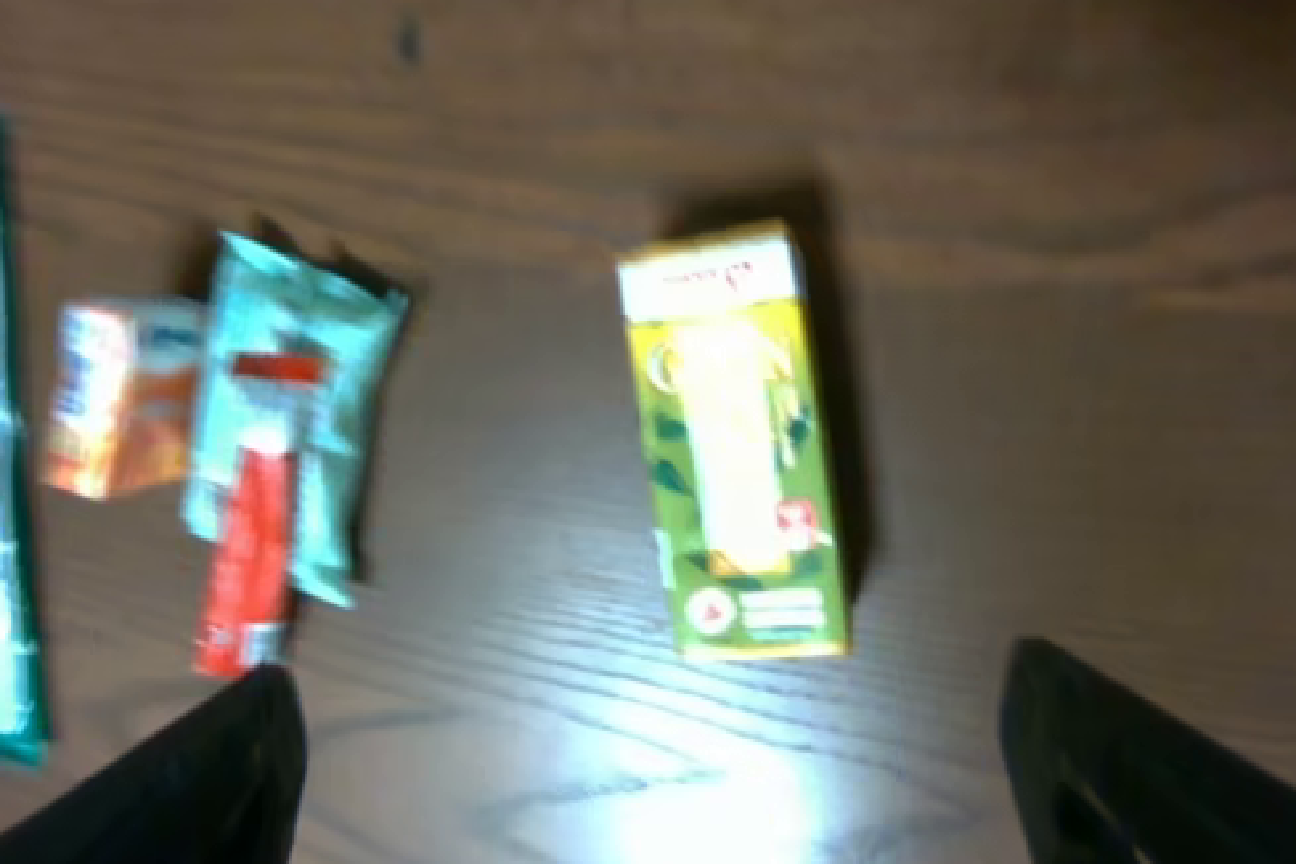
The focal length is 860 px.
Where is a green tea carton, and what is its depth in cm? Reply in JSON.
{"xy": [708, 290], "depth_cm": 26.2}
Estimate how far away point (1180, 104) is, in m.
0.26
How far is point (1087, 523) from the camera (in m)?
0.28
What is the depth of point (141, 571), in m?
0.38
